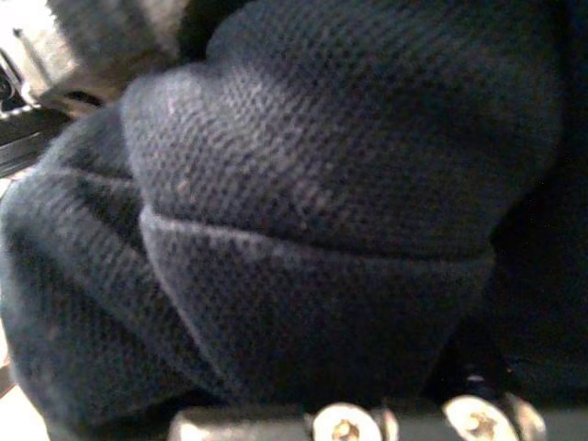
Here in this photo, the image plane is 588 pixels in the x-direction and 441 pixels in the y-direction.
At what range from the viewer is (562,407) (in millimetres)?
64

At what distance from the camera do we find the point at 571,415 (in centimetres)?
6.4

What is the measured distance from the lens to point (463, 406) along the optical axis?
0.061m

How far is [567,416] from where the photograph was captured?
0.209ft
